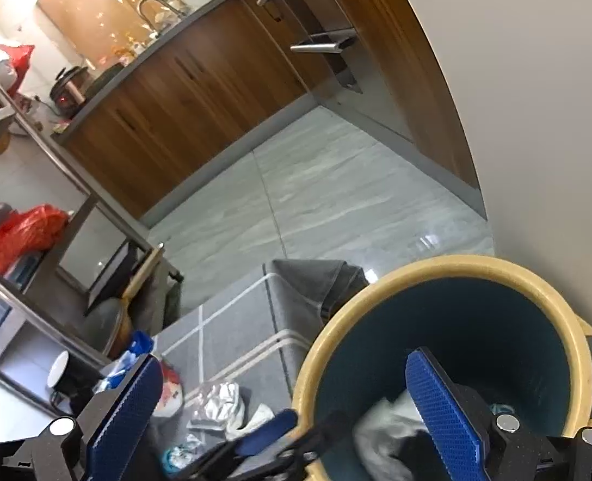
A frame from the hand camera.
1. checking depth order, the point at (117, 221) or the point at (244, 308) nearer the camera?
the point at (244, 308)
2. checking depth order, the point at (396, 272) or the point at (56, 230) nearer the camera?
the point at (396, 272)
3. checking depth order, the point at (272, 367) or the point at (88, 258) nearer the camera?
the point at (272, 367)
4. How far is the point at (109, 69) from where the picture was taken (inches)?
about 53 inches
